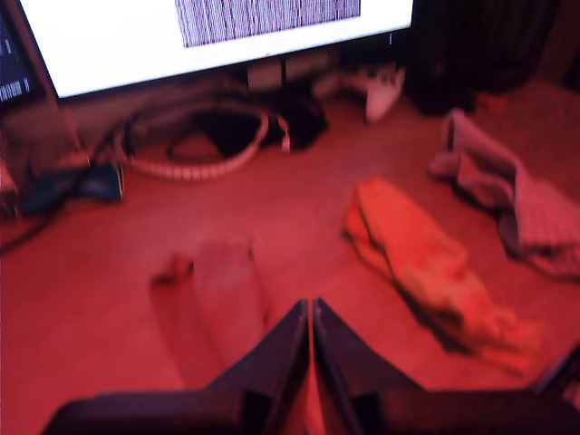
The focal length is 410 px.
Report the longest visible dimension of the orange sock.
(A) 225 millimetres (B) 113 millimetres
A
What is the true 3D distance from the white game controller at column 381, row 83 to the orange sock at column 395, row 236?
(A) 145 millimetres (B) 331 millimetres (C) 219 millimetres
B
I want to know how far the orange sock is from the camera.
(A) 414 millimetres (B) 583 millimetres
A
Camera distance of the white game controller?
(A) 1911 millimetres (B) 1113 millimetres (C) 648 millimetres
C
